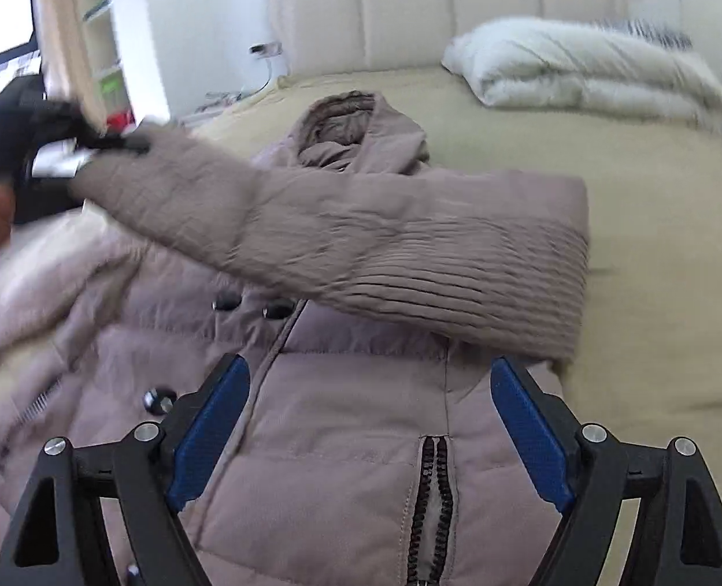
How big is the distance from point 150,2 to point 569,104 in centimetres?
199.0

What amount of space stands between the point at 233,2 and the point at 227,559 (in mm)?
2210

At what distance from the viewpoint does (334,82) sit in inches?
46.22

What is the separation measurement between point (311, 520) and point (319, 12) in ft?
6.011

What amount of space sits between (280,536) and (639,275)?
0.332m

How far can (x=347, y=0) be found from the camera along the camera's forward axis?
1.237 meters

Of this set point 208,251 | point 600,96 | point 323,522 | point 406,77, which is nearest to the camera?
point 323,522

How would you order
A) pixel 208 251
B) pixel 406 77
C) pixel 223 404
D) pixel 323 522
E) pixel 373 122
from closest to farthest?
pixel 223 404
pixel 323 522
pixel 208 251
pixel 373 122
pixel 406 77

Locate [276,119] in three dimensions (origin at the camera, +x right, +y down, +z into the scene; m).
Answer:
(-0.215, -0.429, 0.807)

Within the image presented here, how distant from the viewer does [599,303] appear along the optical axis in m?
0.237

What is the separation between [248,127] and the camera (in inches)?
31.00

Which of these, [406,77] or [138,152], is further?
[406,77]

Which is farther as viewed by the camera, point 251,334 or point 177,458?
point 251,334

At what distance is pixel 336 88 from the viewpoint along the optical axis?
3.480ft

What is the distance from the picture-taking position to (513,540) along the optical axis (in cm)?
13.4

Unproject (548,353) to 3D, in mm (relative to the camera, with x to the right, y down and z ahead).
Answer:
(114, 38, 196)

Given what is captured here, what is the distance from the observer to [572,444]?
0.069 meters

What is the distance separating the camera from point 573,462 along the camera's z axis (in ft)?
0.214

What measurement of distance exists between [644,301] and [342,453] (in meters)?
0.257

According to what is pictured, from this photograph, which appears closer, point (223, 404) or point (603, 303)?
point (223, 404)

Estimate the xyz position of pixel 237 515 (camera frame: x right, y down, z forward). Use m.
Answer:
(-0.065, 0.118, 0.156)

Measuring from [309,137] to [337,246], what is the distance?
0.285 meters

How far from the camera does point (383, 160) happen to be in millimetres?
368
